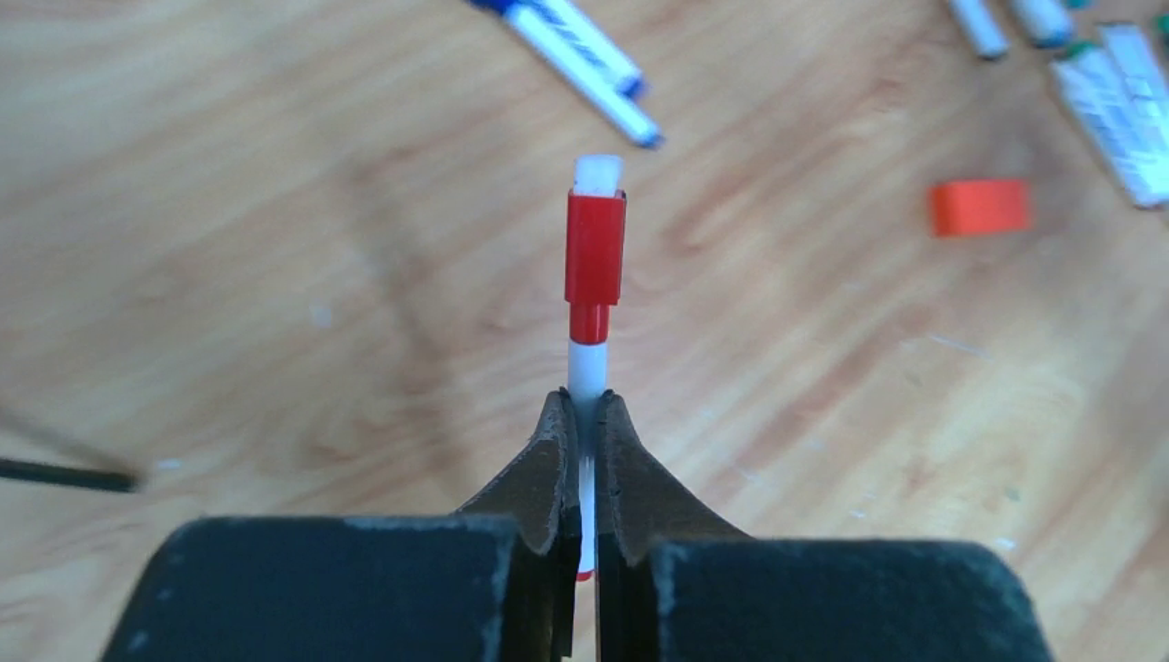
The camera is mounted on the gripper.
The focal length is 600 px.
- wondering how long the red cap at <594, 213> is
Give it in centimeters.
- It's 3.1 cm long.
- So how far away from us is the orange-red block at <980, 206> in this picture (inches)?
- I'd estimate 11.1 in.
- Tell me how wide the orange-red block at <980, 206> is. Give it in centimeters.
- Close to 2.5 cm.
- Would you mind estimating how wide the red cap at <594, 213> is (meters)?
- roughly 0.011 m
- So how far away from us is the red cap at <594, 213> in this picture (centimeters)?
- About 12.0 cm from the camera.
